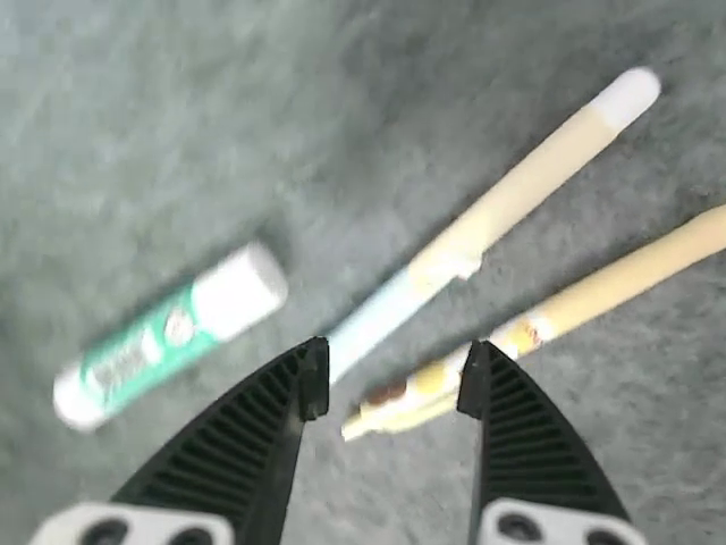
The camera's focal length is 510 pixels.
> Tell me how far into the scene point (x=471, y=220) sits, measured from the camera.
5.9 inches
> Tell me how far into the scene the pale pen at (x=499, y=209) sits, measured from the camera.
5.7 inches
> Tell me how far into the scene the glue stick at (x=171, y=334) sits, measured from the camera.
6.5 inches
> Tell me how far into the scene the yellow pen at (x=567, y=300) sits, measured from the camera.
6.1 inches
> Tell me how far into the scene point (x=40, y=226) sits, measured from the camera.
6.9 inches
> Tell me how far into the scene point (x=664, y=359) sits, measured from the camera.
6.5 inches
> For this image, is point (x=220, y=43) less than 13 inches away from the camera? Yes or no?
yes
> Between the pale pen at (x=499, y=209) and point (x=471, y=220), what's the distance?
0.3 inches
